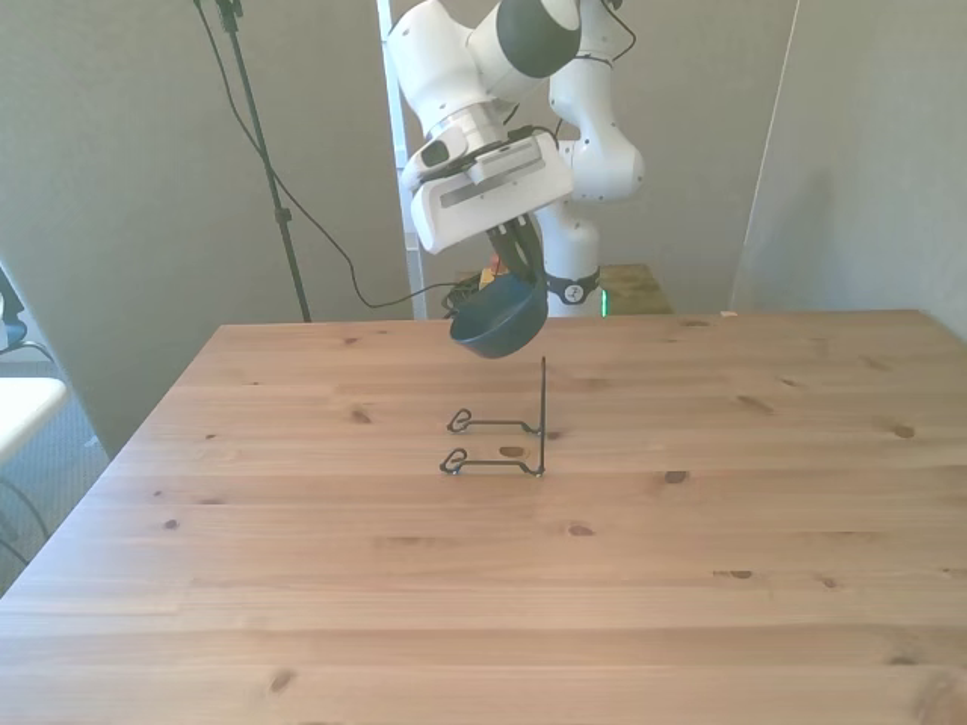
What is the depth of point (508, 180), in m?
0.680
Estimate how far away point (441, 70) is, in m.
0.635
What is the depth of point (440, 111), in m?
0.644
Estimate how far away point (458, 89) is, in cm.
64.2
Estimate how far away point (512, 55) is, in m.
0.648
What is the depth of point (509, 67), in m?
0.662
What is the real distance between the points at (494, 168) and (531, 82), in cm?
10.9
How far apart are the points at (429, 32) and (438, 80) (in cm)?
5.1
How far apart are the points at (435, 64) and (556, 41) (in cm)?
13.1
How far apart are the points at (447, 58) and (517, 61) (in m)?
0.077
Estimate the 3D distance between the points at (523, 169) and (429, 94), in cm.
13.3
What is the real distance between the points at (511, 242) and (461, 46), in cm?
21.9
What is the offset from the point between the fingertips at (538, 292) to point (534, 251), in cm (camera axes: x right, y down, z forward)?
-0.6, -4.6, -1.1
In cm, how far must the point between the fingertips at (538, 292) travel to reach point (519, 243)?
6.2
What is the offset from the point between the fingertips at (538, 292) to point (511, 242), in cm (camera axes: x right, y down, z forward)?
-3.3, -5.5, -2.0
